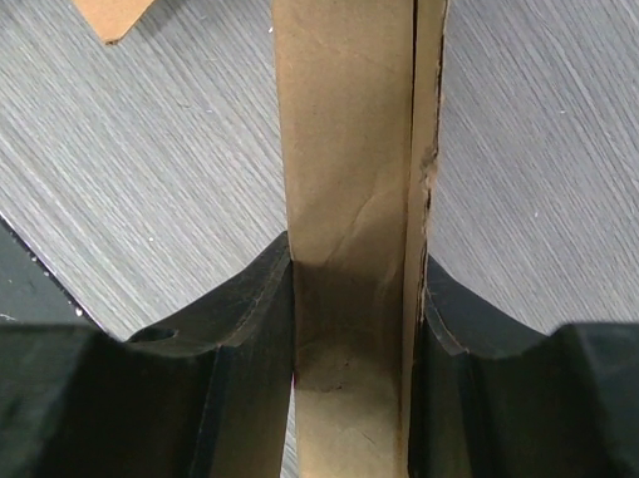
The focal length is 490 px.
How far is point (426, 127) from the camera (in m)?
0.096
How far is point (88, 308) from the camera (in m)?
0.267
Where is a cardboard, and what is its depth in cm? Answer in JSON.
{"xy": [360, 33], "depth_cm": 9.6}
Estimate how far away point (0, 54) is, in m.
0.232
